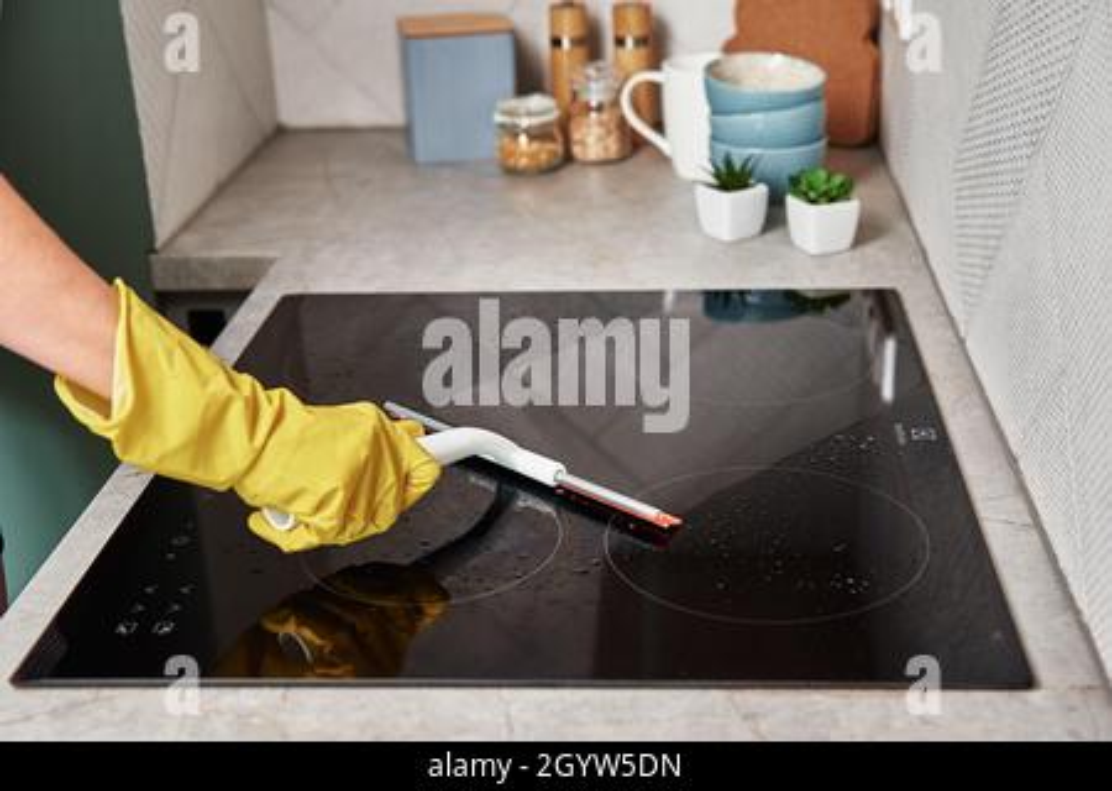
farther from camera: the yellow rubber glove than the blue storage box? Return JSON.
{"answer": false}
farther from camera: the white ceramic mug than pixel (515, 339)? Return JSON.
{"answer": true}
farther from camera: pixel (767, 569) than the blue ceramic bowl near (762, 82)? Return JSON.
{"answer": false}
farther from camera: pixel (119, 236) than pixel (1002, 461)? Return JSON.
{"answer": true}
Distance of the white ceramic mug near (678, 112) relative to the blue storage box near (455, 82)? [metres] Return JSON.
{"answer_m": 0.24}
